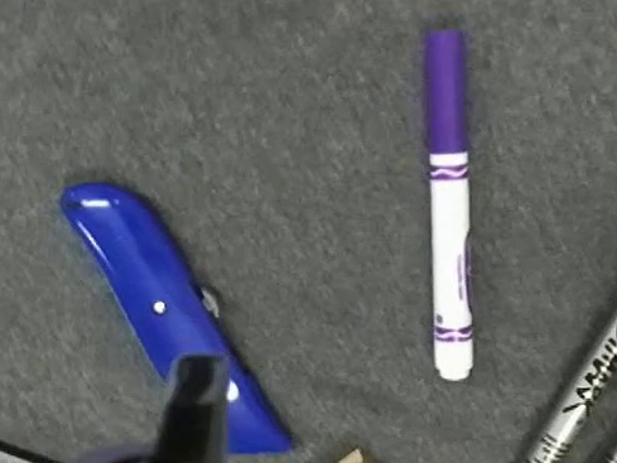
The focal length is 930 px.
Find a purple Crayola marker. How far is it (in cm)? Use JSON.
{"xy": [447, 42], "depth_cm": 34.2}
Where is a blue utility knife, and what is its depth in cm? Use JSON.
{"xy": [123, 231], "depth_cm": 36.3}
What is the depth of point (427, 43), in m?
0.35
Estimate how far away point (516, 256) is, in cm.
37.5
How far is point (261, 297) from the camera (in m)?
0.38
